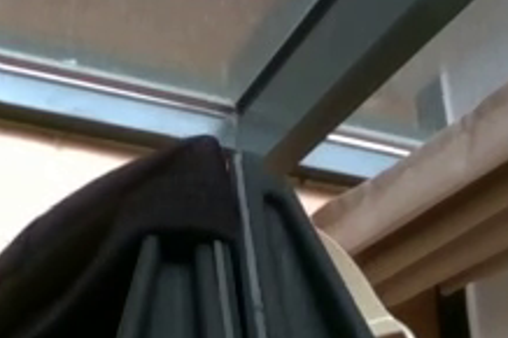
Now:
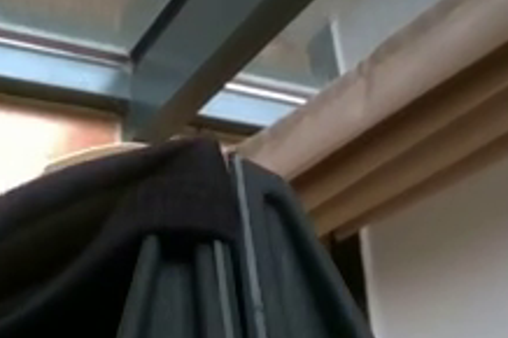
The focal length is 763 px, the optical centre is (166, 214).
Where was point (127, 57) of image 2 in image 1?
[232, 108]
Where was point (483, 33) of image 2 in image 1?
out of view
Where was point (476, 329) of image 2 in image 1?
out of view
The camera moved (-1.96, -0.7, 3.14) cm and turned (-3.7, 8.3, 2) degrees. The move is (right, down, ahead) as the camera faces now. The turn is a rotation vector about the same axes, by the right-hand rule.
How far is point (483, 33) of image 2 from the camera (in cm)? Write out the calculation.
Match in image 1: out of view, so can't triangulate
Depth ~ 90.3 cm
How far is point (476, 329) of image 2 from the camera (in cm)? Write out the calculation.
Match in image 1: out of view, so can't triangulate
Depth ~ 116.0 cm
